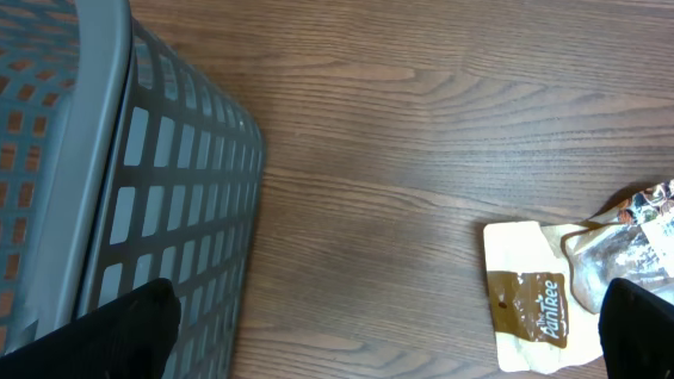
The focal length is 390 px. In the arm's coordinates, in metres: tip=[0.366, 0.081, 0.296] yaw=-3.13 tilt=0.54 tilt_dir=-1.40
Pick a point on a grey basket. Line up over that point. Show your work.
Grey basket: pixel (94, 188)
Spot straight below the gripper: (397, 221)
Error right in the picture ≈ -0.101 m
Error up in the picture ≈ 0.028 m
Picture right, in the arm's axes = (cos(yaw), sin(yaw)) = (cos(-3.13), sin(-3.13)) = (-1.000, -0.012)
Picture up, in the arm's axes = (-sin(yaw), cos(yaw)) = (0.012, -1.000)
Move = error right × picture right + error up × picture up = -0.101 × (-1.000, -0.012) + 0.028 × (0.012, -1.000) = (0.101, -0.027) m
New position = tip + move = (0.366, 0.081) + (0.101, -0.027) = (0.467, 0.054) m
Distance to move = √(0.101² + (-0.027)²) = 0.105 m
Lined up before the move (within 0.02 m)? 0.105 ≥ 0.02, so no
